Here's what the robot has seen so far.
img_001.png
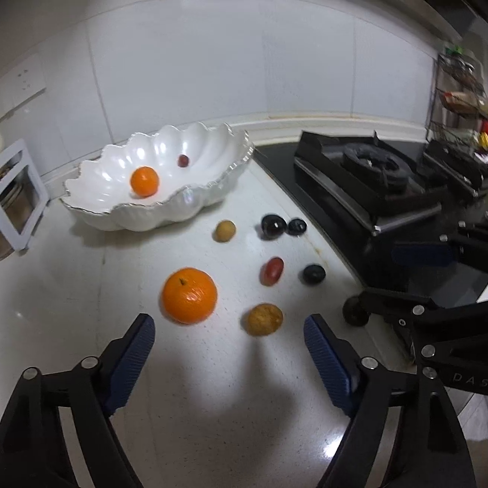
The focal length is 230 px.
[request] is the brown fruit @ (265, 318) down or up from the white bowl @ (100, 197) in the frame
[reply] down
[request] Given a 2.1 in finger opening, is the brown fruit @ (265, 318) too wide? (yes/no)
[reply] No.
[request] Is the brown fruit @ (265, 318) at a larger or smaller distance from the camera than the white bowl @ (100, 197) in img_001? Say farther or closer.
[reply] closer
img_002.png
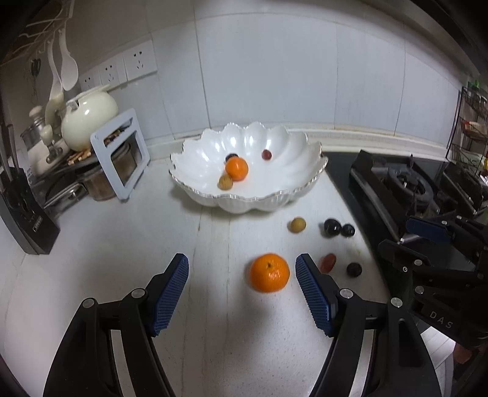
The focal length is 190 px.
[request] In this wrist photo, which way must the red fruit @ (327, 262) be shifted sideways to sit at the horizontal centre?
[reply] left
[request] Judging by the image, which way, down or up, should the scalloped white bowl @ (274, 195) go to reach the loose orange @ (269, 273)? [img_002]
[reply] down
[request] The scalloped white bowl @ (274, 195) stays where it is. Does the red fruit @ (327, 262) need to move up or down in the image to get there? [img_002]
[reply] up
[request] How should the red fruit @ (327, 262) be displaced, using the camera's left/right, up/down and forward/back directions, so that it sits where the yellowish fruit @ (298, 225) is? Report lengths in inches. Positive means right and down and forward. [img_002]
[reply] -1.1, -1.7, +1.8
